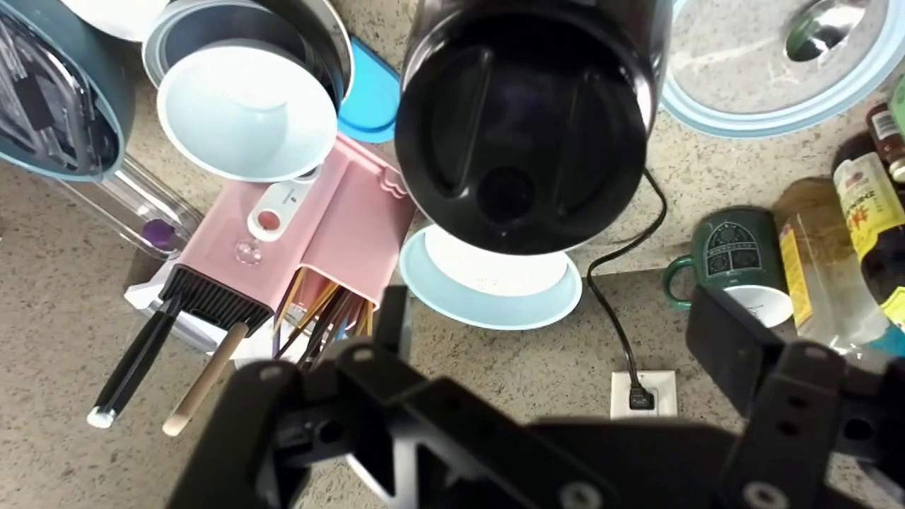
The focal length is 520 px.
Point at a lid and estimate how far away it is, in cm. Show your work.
Pixel: (522, 142)
Endpoints: (397, 123), (645, 144)
Size in pixels = √((645 - 397)² + (144 - 123)²) = 249 px
True size ≈ 11.3 cm
Distance = focal length · true size / size in pixels = 520 · 11.3 / 249 = 23.6 cm
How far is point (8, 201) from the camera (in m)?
0.679
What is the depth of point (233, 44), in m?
0.415
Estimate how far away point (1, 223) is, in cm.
67.1
